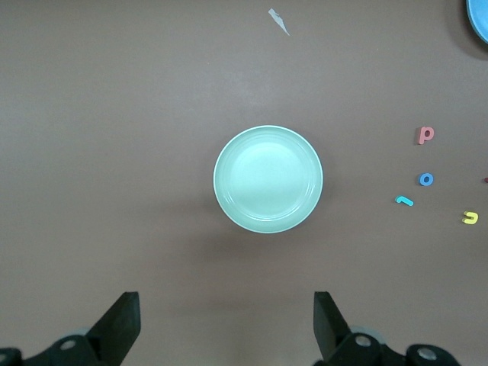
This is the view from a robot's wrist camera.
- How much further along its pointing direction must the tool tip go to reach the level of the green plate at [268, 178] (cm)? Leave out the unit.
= 39.4
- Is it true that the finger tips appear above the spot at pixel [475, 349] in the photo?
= Yes.
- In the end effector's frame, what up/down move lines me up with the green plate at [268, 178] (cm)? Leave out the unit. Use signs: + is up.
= 4.2
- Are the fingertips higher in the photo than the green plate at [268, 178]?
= No.
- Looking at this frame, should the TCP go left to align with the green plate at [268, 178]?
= No.
